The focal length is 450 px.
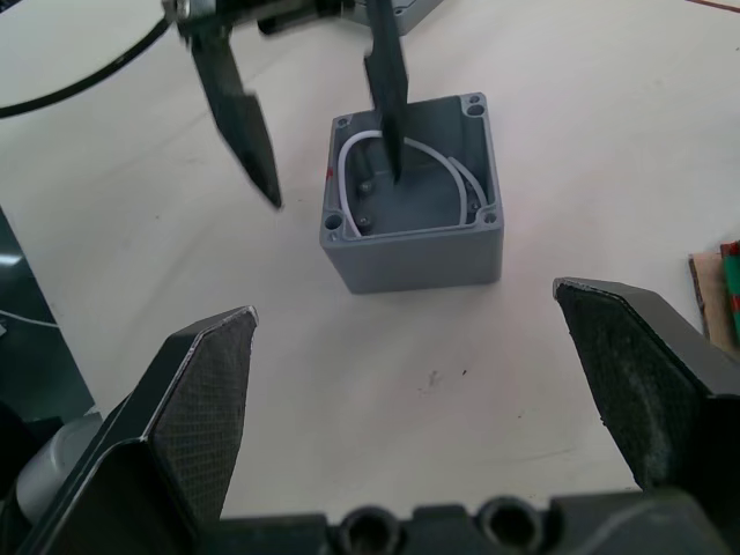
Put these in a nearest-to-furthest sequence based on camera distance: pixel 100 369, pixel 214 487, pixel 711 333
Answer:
1. pixel 214 487
2. pixel 711 333
3. pixel 100 369

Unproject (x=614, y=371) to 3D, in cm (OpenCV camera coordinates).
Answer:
(4.4, 1.7, 8.0)

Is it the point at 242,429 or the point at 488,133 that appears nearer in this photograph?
the point at 242,429

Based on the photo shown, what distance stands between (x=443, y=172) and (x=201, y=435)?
0.585ft

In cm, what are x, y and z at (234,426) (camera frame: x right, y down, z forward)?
(-2.6, 2.9, 8.5)

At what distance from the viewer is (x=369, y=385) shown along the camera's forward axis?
18.3 cm

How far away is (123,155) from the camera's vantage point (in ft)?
0.948

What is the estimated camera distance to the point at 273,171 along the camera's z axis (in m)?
0.188

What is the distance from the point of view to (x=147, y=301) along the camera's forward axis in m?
0.228

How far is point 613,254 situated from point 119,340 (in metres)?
0.233

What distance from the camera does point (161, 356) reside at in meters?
0.074

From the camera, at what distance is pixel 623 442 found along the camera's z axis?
7.8 cm

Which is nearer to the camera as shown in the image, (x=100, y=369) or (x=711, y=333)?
(x=711, y=333)

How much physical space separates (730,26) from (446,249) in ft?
0.733

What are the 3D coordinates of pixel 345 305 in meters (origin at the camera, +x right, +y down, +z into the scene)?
(-0.011, 0.014, 0.203)

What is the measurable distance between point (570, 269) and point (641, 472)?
0.426 ft

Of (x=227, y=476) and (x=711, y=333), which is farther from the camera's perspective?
(x=711, y=333)

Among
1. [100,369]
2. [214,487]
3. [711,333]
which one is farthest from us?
[100,369]

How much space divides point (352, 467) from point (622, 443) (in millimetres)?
113

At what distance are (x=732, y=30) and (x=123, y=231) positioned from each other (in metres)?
0.355

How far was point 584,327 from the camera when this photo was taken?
0.092 meters

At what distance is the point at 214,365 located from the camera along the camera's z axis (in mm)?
80

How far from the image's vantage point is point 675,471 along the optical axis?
0.211ft
